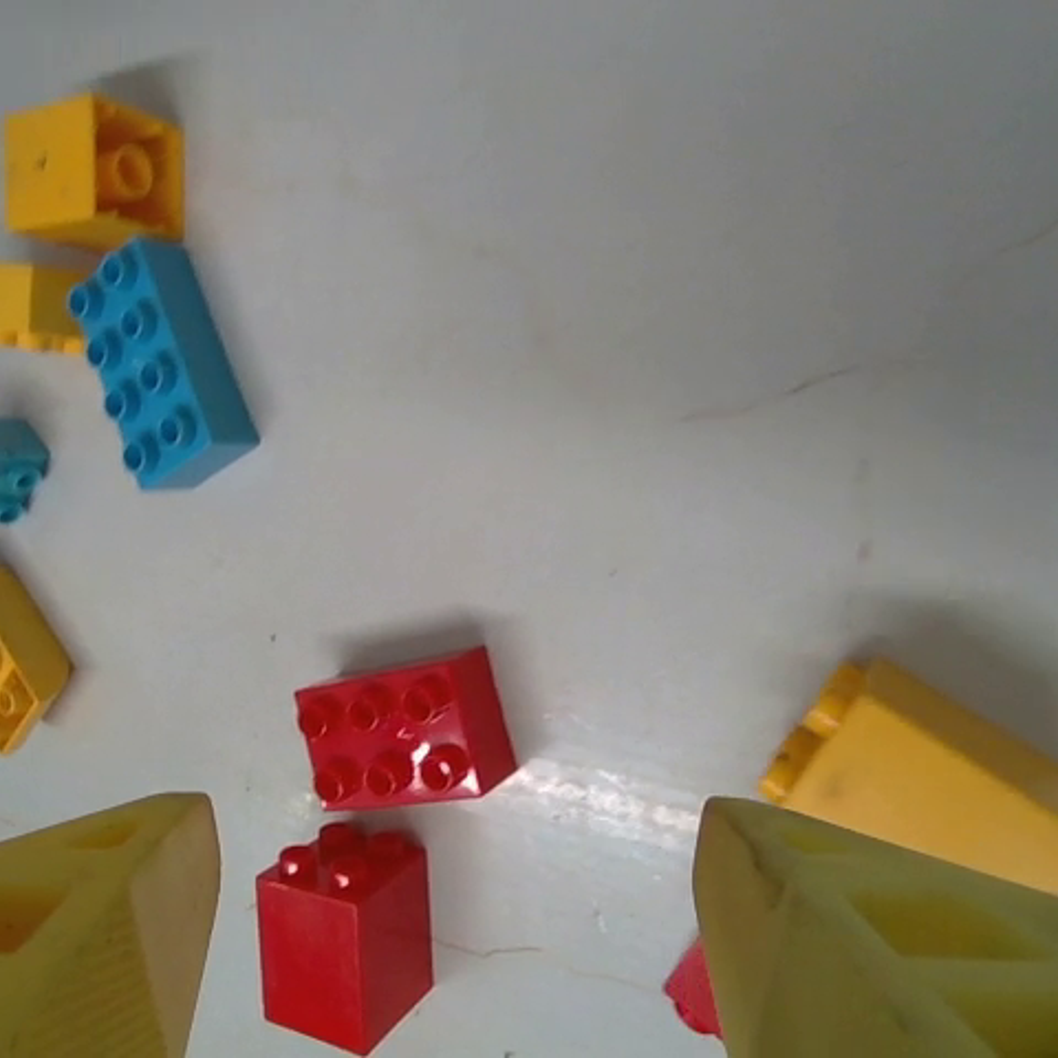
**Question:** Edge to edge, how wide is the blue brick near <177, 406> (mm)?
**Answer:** roughly 36 mm

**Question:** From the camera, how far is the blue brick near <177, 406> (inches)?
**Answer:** It's about 9 in away.

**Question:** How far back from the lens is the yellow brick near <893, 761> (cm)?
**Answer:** 14 cm or so.

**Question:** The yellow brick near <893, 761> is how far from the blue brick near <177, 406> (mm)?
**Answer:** roughly 185 mm

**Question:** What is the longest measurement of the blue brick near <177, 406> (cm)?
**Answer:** It's 6 cm long.

